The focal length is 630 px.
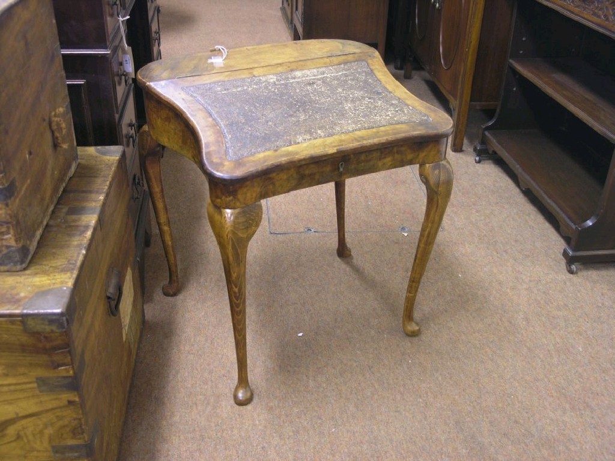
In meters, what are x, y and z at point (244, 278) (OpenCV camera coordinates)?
(-0.13, 0.10, 1.33)

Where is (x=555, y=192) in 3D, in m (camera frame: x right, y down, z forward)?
(0.86, -0.13, 2.18)

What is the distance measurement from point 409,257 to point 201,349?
749 mm

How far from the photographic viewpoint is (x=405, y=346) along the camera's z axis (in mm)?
1699

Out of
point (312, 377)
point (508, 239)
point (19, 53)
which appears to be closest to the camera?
point (19, 53)

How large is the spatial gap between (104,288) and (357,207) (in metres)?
1.19

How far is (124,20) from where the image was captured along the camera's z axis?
1.76 metres

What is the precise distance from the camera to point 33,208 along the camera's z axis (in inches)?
44.1

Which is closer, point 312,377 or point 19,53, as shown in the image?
point 19,53

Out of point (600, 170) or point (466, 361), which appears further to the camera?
point (600, 170)

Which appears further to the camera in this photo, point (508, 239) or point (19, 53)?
point (508, 239)

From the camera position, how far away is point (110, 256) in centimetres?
136

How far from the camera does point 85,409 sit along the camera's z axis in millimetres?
1117

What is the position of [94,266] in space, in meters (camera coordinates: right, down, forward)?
(-0.41, 0.07, 1.21)

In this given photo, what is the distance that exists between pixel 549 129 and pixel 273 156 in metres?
1.79

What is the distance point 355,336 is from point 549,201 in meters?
0.89

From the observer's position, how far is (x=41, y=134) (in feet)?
3.82

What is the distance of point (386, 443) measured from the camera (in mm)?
1429

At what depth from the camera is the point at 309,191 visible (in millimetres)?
2393

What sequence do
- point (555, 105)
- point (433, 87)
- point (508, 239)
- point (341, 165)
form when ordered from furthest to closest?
point (433, 87) > point (555, 105) > point (508, 239) > point (341, 165)

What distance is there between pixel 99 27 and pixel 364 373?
1.06m

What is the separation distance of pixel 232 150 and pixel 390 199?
121cm

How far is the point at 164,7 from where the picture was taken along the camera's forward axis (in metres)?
4.37
